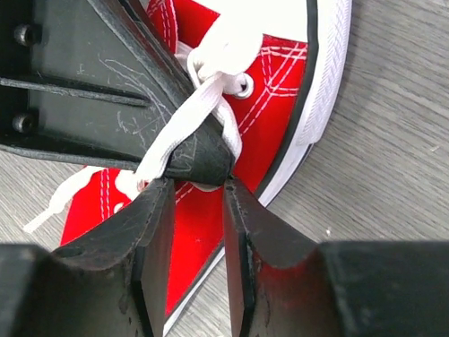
Give the straight-line distance between the shoe at (248, 7) and the tool tip. Use millimeters.
My estimate: 68 mm.

